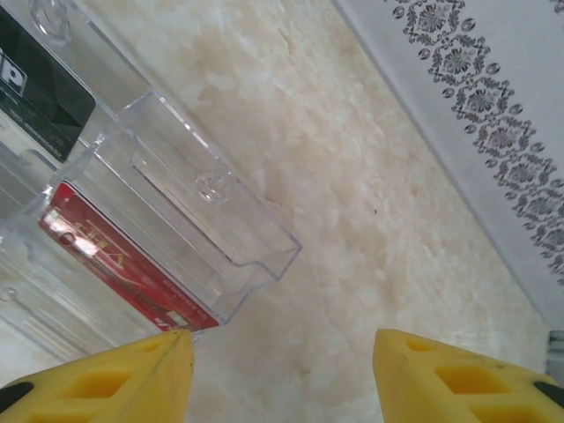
Question: With respect to the picture, does the black VIP card at (44, 99) head down or up to reach the red VIP card at (71, 220)?
Answer: down

Question: So in this frame, is the black VIP card at (44, 99) off to the left or the right of the gripper?
Answer: left

Question: quick one: gripper goes right, does it move toward the red VIP card at (71, 220)? True or false?
Answer: false

Question: Is the gripper's fingertip position short of the black VIP card at (44, 99) after moving 4 centimetres forward? True or false?
Answer: true

